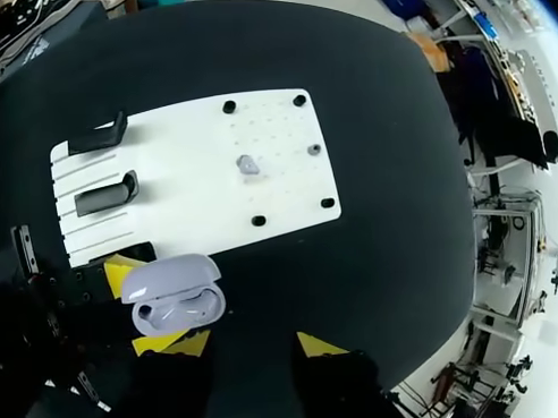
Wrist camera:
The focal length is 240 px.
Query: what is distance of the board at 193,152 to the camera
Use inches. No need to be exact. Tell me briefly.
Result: In camera coordinates, the board at 193,152 has a depth of 9 in.
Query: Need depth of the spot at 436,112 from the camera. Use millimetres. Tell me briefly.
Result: From the viewpoint of this photo, the spot at 436,112 is 378 mm away.
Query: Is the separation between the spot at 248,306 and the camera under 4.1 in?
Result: Nope.
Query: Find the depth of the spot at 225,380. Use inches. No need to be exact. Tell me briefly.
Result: Relative to the camera, the spot at 225,380 sits at a depth of 9 in.
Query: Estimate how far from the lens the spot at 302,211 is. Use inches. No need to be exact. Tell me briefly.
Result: The spot at 302,211 is at a depth of 10 in.
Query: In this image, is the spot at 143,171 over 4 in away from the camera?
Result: Yep.
